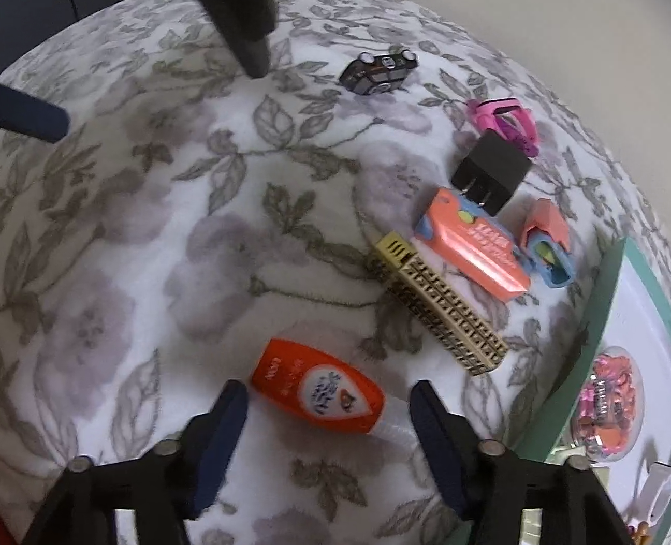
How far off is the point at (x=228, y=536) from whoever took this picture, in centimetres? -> ~9.6 cm.
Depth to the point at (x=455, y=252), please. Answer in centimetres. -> ~15.7 cm.
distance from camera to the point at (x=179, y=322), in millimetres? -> ~134 mm.
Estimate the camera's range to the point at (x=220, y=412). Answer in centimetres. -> ~8.4 cm.
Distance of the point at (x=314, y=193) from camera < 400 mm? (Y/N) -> Y.
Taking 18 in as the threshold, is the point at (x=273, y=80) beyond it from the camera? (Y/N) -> N.
